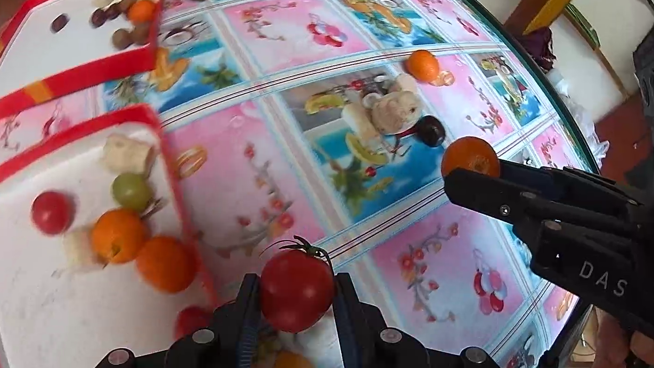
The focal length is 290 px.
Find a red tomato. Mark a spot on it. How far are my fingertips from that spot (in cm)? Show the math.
Where the fingertips would meet: at (295, 282), depth ~ 13.1 cm
Red tomato: at (295, 281), depth ~ 10.5 cm
Ahead = object depth - fingertip depth = 10.5 - 13.1 = -2.6 cm
Right of the fingertips ~ 0.0 cm
Down from the fingertips ~ -0.7 cm
Total distance = sqrt(ahead**2 + right**2 + down**2) = sqrt((-2.6)**2 + 0.0**2 + (-0.7)**2) = 2.7 cm
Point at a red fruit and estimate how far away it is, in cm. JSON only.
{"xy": [192, 319], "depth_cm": 14.5}
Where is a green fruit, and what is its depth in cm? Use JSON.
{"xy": [132, 192], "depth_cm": 16.3}
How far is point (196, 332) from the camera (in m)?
0.079
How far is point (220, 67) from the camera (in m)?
0.234
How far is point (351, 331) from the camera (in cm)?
8.2
